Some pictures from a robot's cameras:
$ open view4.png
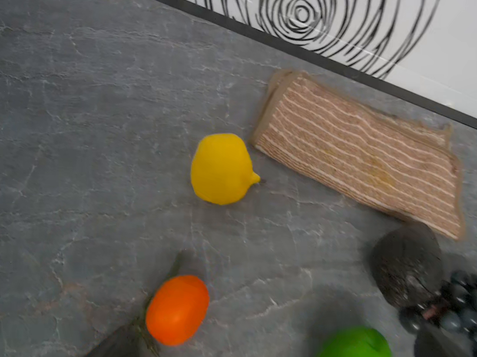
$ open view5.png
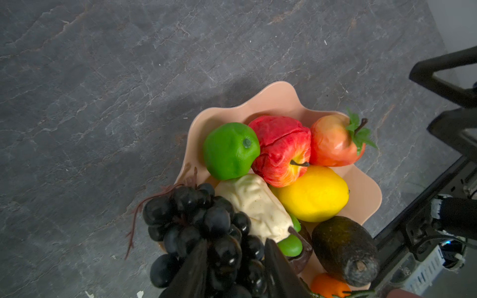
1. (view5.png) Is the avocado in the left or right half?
Right.
